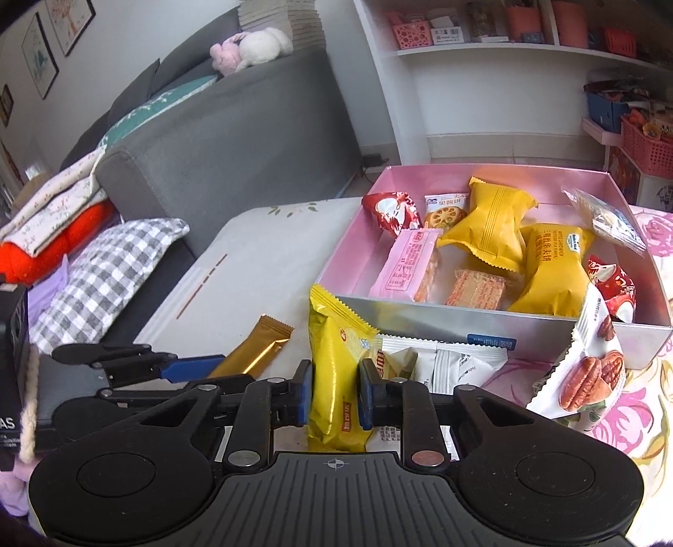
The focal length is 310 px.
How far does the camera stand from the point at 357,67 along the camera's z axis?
89.0 centimetres

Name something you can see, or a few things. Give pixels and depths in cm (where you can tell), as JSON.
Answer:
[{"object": "yellow cracker packet", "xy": [336, 378], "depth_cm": 12.2}, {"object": "checked cushion", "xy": [101, 269], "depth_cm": 36.3}, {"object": "walnut-print bag", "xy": [589, 370], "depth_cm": 10.5}, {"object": "white packet", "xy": [446, 362]}]

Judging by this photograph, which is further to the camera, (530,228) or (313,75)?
(313,75)

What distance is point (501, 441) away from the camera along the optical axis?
0.06 meters

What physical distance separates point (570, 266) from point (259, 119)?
0.68 meters

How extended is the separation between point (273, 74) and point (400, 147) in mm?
377

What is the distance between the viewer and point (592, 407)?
9.8cm

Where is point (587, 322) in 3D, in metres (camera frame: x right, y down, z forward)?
(0.121, 0.015, 0.115)

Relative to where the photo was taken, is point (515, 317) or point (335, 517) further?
point (515, 317)

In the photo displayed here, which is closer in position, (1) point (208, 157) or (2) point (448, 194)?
(2) point (448, 194)

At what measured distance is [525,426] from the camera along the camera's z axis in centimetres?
6.1

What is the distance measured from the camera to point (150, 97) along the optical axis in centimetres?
93.9

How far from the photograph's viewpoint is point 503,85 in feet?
2.60

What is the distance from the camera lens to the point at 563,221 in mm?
248

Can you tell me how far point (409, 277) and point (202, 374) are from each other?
172 millimetres

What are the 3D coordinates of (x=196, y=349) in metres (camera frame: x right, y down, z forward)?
(-0.140, 0.058, 0.289)

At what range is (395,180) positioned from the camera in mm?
337

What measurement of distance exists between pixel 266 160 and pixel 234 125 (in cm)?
12.3
